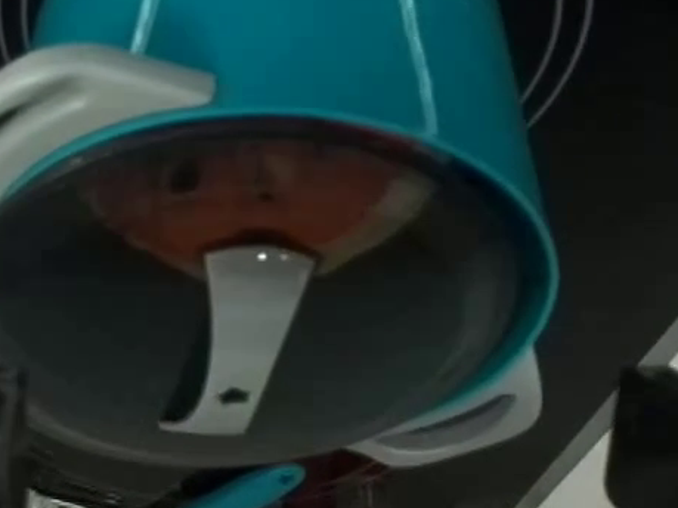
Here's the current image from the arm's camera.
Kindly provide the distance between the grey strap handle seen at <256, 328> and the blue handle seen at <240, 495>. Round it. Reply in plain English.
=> Approximately 0.28 m.
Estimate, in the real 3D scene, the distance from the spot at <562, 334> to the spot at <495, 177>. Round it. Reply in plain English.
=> Roughly 0.20 m in a straight line.
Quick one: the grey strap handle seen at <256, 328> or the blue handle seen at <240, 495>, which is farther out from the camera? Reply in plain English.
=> The blue handle is further away.
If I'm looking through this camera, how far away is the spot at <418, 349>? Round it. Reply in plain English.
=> Close to 0.24 m.
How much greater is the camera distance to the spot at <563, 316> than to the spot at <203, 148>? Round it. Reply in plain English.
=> Something like 0.19 m.
